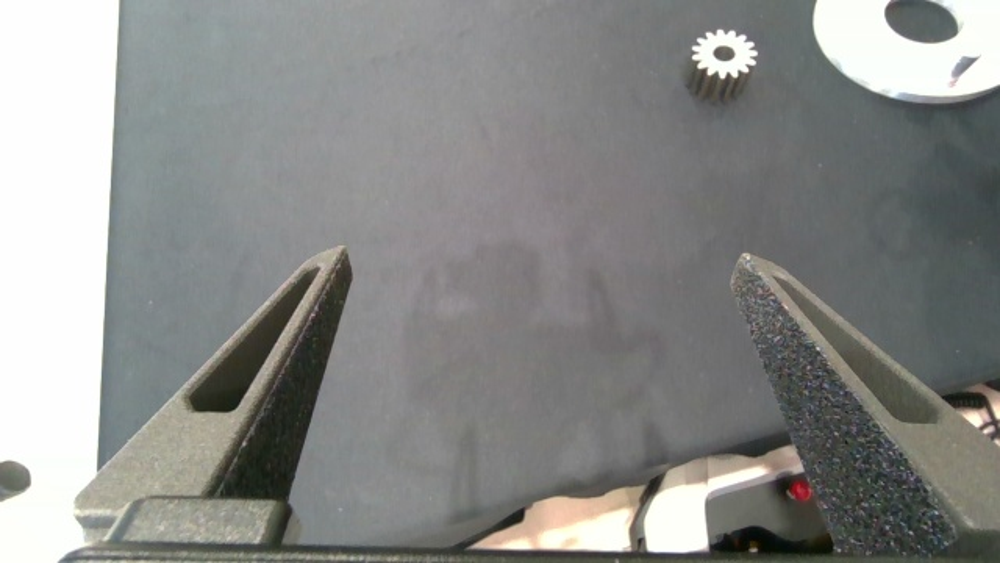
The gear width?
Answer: about 3.8 centimetres
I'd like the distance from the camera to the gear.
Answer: about 35.1 centimetres
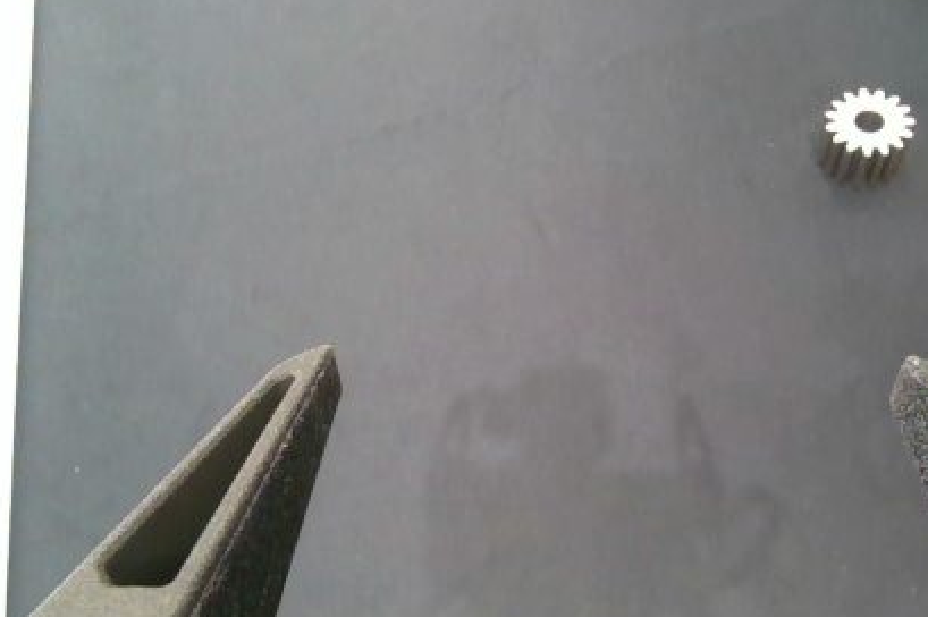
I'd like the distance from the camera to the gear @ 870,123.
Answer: about 37.0 centimetres
